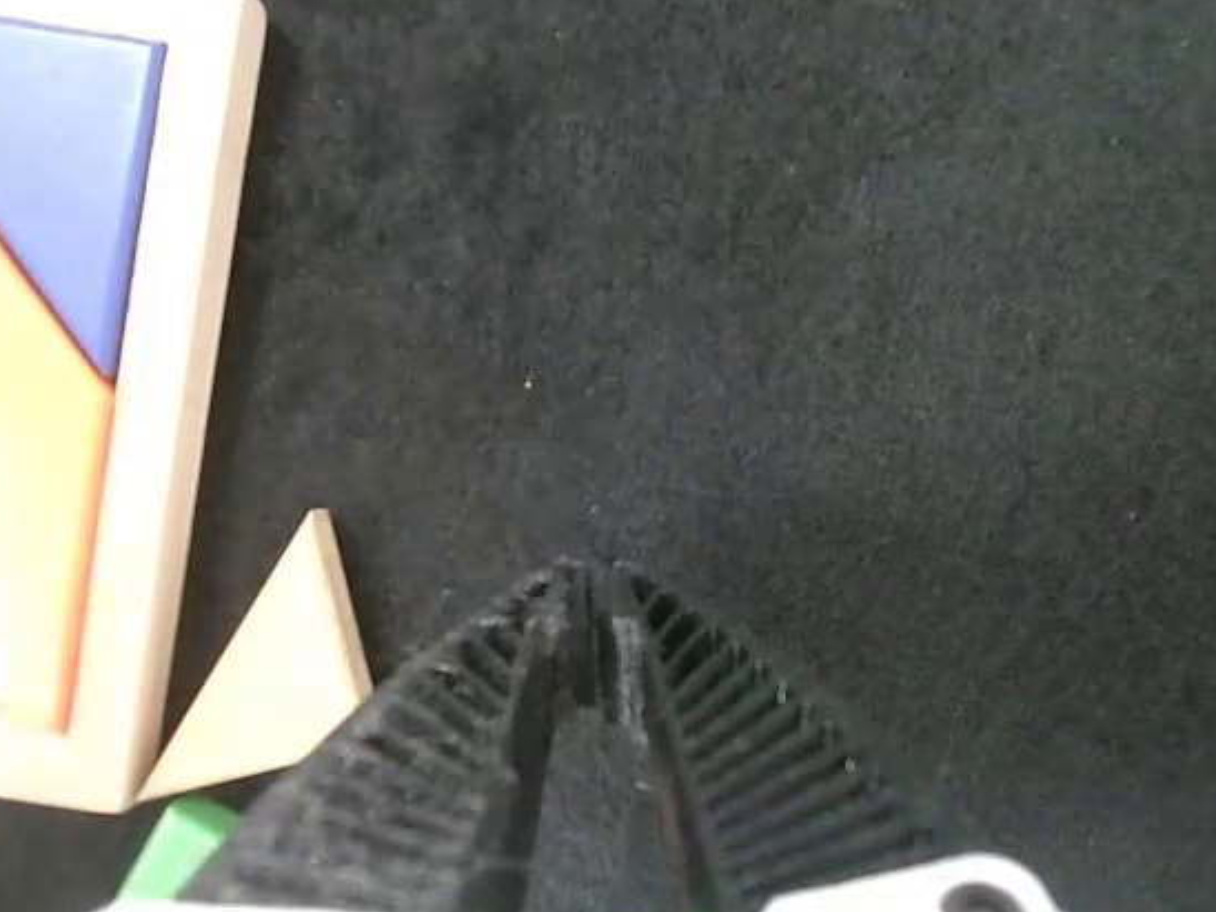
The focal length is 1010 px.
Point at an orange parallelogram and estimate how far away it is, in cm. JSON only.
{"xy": [41, 396], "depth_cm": 15.7}
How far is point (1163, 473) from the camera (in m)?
0.167
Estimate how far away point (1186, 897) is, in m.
0.167
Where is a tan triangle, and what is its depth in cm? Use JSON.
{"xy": [287, 682], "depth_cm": 15.8}
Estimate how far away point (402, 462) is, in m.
0.166
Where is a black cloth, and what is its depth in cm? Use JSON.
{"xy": [908, 294], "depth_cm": 16.6}
